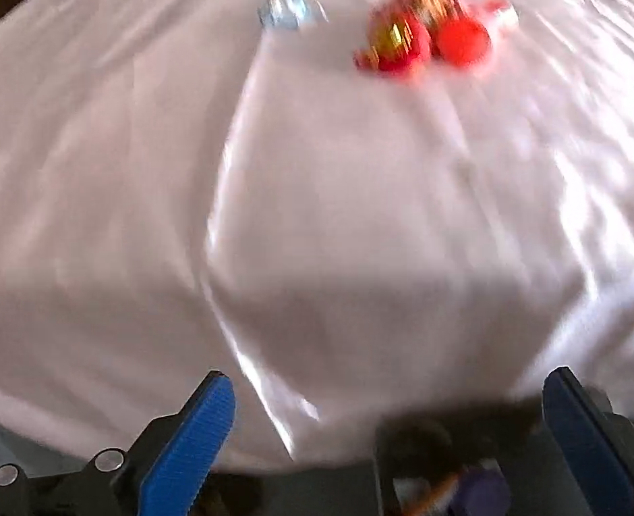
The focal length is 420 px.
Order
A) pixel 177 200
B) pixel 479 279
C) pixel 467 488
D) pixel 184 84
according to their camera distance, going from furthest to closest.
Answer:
pixel 467 488
pixel 184 84
pixel 177 200
pixel 479 279

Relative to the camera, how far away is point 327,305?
0.540ft

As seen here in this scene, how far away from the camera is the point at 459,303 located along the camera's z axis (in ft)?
0.541

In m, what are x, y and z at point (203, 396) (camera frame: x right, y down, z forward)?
(-0.029, 0.034, 0.098)

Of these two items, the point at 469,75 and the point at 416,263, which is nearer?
the point at 416,263

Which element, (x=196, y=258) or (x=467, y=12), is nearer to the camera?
(x=196, y=258)

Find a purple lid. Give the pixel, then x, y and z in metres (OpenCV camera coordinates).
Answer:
(482,495), at (0.175, 0.270, 0.386)

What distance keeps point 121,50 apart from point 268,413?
0.284 metres

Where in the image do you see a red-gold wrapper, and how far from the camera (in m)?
[401, 36], 0.209 m

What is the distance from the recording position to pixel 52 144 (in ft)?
0.687

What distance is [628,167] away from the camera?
0.184m

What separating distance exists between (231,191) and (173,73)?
122 mm

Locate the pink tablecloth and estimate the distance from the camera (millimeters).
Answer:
(324, 177), 180 millimeters

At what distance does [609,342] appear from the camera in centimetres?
20.7

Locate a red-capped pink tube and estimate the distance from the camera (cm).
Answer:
(469, 36), 21.7 cm

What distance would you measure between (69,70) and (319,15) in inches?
7.98

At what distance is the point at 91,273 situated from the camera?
0.160 metres

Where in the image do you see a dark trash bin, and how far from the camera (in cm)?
(391,475), 42.7 cm

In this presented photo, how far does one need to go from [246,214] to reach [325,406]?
0.144 m

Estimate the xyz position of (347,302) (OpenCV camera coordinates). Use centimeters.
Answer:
(1.2, 1.8, 16.3)

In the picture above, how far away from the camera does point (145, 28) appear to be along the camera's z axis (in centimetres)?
29.1

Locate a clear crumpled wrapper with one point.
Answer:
(286, 9)

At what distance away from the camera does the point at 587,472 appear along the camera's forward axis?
2.65 inches
